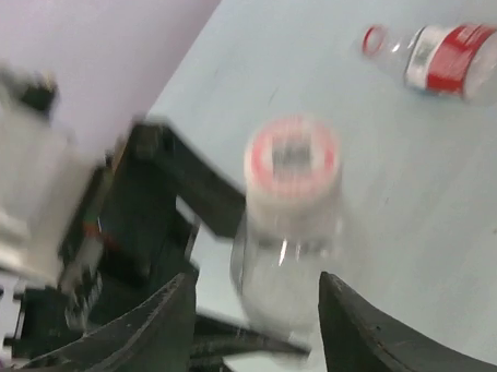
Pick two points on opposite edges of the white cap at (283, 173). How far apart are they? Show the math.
Actual span ≈ 2.7 cm
Opposite edges: (245, 176), (339, 170)
Span in the image = √((339 − 245)² + (176 − 170)²) = 94 px
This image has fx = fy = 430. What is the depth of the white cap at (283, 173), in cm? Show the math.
Depth = focal length × actual span / span in the image = 430 × 2.7 / 94 = 12.4 cm
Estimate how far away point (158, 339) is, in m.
0.096
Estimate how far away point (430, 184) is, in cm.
41.2
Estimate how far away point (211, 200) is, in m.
0.223
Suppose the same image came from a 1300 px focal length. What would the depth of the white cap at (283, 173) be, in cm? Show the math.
Depth = focal length × actual span / span in the image = 1300 × 2.7 / 94 = 37.3 cm
